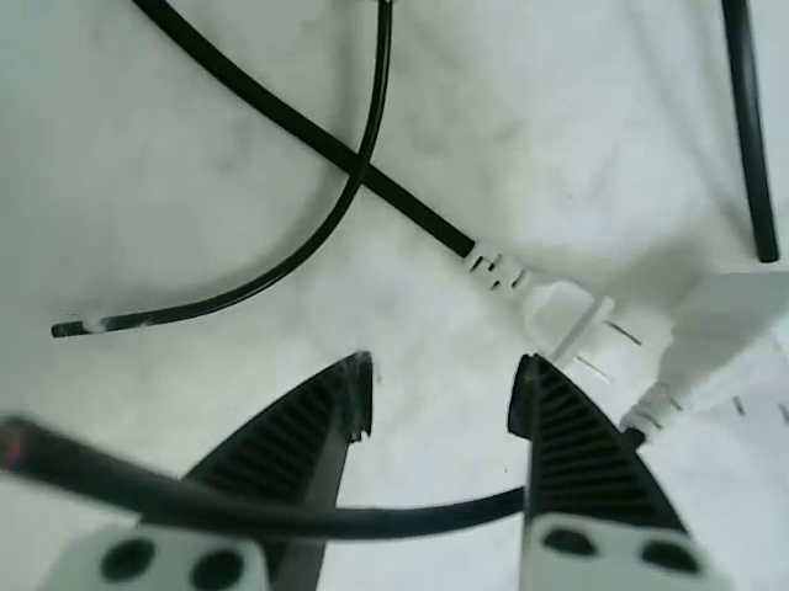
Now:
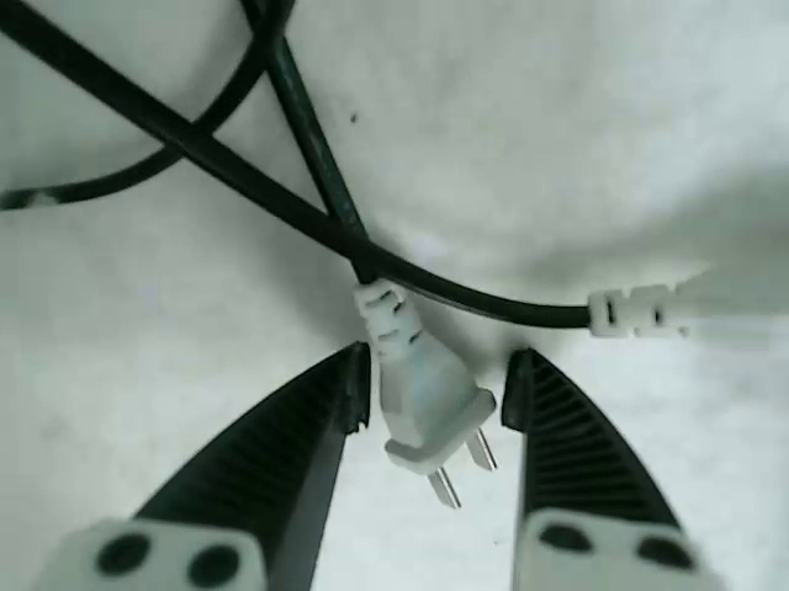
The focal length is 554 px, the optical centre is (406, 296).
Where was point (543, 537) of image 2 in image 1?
on the gripper
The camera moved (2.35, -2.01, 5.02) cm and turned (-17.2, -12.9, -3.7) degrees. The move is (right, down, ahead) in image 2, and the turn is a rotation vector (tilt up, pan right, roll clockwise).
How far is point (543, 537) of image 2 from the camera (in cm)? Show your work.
In image 1: it moves with the camera, so can't triangulate
Estimated depth ≈ 7.6 cm
